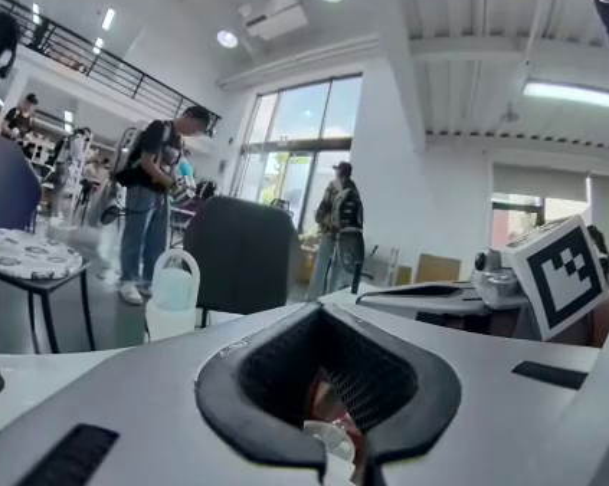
For the spot at (x=323, y=105) and the spot at (x=459, y=122), whose distance to the camera is larger?
(A) the spot at (x=459, y=122)
(B) the spot at (x=323, y=105)
B
Tell me the distance from the camera to the spot at (x=343, y=52).
(A) 11 ft
(B) 21 ft
A
The spot at (x=246, y=26): less than 6 ft from camera?
(A) Yes
(B) No
B
What's the depth to the spot at (x=363, y=108)?
(A) 11 ft
(B) 7 ft
A
What margin of depth does the spot at (x=308, y=204) have over the spot at (x=396, y=360)?
(A) 13 ft
(B) 8 ft
(C) 22 ft
A
How far does the spot at (x=246, y=26) sit from the spot at (x=308, y=204)?
(A) 6 ft
(B) 3 ft
(C) 28 ft
(D) 13 ft
D
